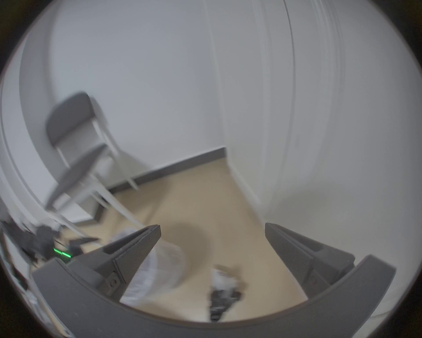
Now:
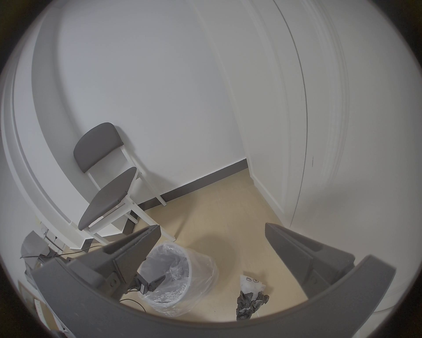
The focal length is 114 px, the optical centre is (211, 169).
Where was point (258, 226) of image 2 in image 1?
[232, 217]
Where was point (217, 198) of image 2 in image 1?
[191, 185]
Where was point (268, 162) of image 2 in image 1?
[248, 147]
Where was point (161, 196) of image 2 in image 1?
[132, 178]
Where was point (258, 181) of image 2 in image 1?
[236, 170]
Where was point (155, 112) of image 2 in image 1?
[134, 85]
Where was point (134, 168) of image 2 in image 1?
[105, 145]
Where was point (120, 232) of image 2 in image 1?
[90, 216]
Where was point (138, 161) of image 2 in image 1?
[110, 138]
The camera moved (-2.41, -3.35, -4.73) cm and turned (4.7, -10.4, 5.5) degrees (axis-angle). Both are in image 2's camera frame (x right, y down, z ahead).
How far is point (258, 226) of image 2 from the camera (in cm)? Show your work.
Same point in image 1: (232, 217)
Lens distortion: too large to triangulate
Depth ≈ 53.1 cm
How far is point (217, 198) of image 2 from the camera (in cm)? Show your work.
Same point in image 1: (191, 185)
Lens distortion: small
Corrected for the turn = (191, 185) rotated by (-4.7, 10.4, -5.5) degrees = (214, 195)
Parallax in x = 214 − 217 = -3 px, too small to triangulate
Depth ≈ 79.6 cm
